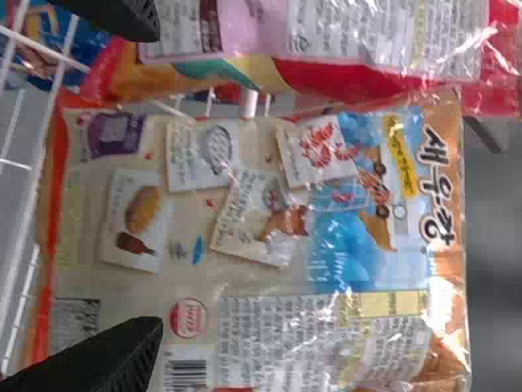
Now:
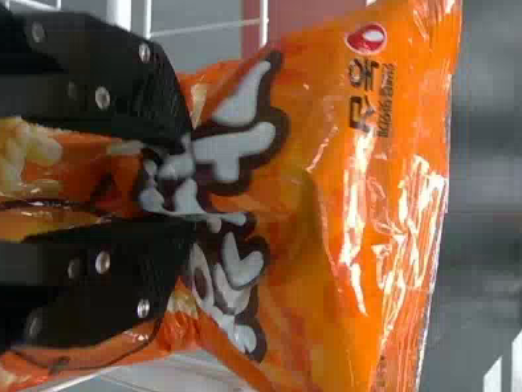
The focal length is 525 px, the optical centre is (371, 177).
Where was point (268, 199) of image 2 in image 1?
out of view
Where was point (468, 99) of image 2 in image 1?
[497, 267]
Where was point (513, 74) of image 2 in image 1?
out of view
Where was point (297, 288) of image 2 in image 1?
out of view
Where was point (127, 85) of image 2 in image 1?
moved
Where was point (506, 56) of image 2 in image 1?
out of view
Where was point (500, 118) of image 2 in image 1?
out of view
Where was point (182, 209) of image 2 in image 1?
out of view
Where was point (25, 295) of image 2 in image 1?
on the gripper
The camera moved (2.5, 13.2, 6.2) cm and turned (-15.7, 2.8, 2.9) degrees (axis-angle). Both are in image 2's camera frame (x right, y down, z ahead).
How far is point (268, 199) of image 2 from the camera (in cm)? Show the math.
Same point in image 1: out of view, so can't triangulate
Depth by eye: about 15.0 cm
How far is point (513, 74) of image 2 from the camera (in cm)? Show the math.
Same point in image 1: out of view, so can't triangulate
Depth by eye: about 496.8 cm
